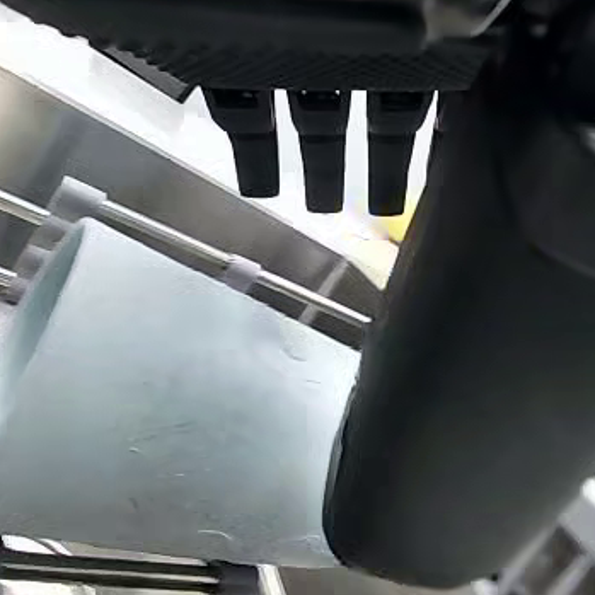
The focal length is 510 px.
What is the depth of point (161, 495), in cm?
11.3
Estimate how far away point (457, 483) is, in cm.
6.5
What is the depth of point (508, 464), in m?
0.063
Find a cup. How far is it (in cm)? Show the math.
Location: (162, 435)
Edges: (131, 550), (166, 257)
Apparent size = √((166 - 131)² + (550 - 257)²) = 295 px
Real size ≈ 6.8 cm
Depth = focal length · real size / apparent size = 510 · 6.8 / 295 = 11.8 cm
